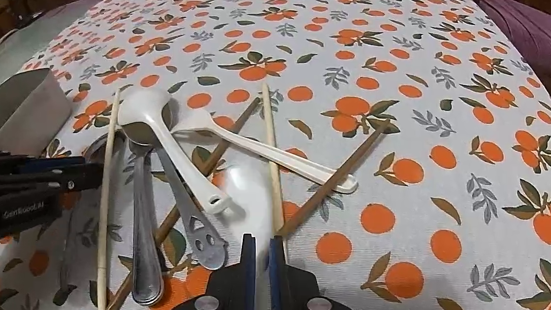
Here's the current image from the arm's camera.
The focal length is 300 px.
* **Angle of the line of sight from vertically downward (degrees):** 42
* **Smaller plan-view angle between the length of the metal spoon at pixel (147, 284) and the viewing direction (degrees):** 12
